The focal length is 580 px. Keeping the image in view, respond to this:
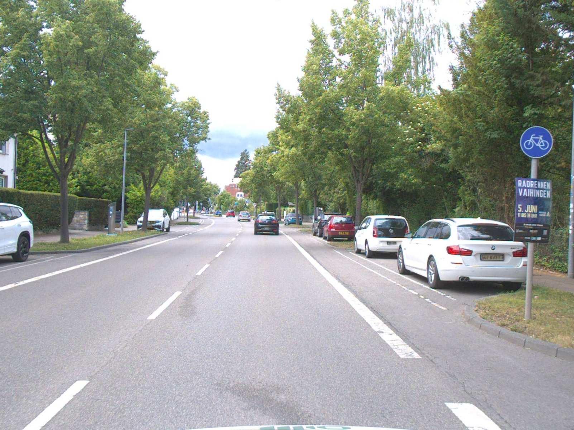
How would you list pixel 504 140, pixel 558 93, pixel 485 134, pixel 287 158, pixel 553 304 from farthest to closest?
pixel 287 158 → pixel 504 140 → pixel 485 134 → pixel 558 93 → pixel 553 304

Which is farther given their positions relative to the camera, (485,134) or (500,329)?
(485,134)

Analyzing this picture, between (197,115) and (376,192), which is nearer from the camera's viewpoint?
(376,192)

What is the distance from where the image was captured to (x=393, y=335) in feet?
24.5

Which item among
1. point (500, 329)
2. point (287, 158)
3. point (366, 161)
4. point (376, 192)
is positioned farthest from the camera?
point (287, 158)

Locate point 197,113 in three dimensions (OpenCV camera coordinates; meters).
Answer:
(-5.88, -6.37, 38.01)

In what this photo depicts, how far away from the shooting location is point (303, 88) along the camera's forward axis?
25.6 m

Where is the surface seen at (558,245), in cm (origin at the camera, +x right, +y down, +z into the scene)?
(719, 78, 1549)

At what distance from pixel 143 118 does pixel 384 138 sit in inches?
641

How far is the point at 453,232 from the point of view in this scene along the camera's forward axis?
11.9 m

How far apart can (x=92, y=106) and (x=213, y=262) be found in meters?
6.95

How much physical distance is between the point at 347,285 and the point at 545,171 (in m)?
9.78

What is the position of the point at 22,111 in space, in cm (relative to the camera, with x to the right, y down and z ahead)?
(-1088, -404, 2361)

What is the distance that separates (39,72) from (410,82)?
1575 centimetres

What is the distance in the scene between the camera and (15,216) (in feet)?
54.8

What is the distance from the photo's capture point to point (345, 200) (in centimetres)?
5909

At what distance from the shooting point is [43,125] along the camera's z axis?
21393 mm

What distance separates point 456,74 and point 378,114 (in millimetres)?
6050

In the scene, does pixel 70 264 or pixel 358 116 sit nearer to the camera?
pixel 70 264

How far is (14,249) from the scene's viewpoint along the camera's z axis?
16.1 metres

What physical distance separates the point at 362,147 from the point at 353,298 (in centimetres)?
1748

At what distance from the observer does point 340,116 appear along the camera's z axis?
1042 inches

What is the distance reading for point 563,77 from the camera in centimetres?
1556
